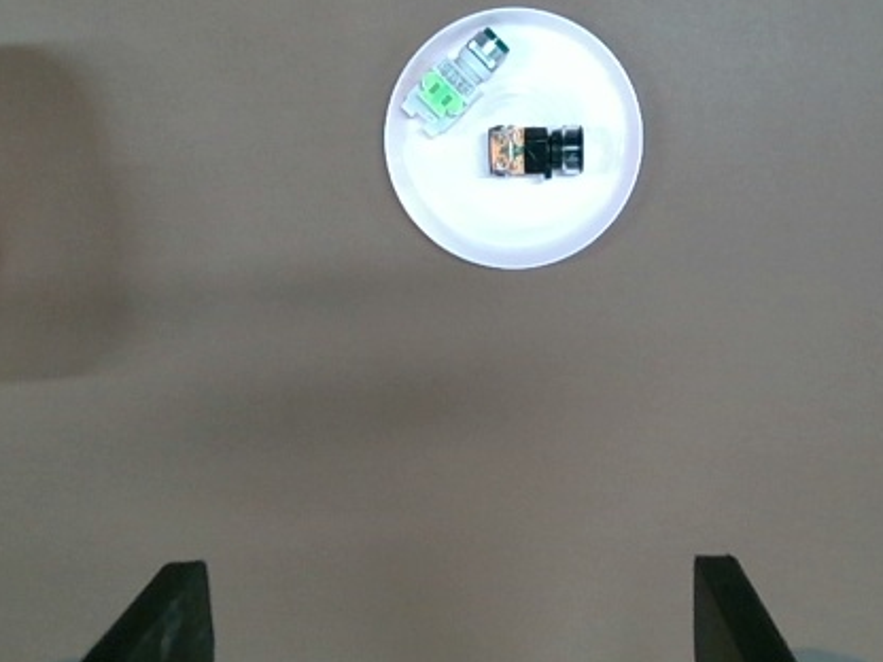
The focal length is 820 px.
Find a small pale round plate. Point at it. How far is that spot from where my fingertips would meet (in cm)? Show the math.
Where the fingertips would meet: pixel (451, 573), depth ≈ 16.4 cm
Small pale round plate: pixel (559, 79), depth ≈ 59.5 cm
Forward = object depth - fingertip depth = 59.5 - 16.4 = 43.1 cm
Right of the fingertips ≈ 5.0 cm
Down from the fingertips ≈ -20.1 cm
Distance = √(forward² + right² + down²) = √(43.1² + 5.0² + (-20.1)²) = 47.8 cm
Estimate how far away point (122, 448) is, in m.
0.657
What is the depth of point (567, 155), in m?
0.584
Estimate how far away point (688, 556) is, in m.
0.648
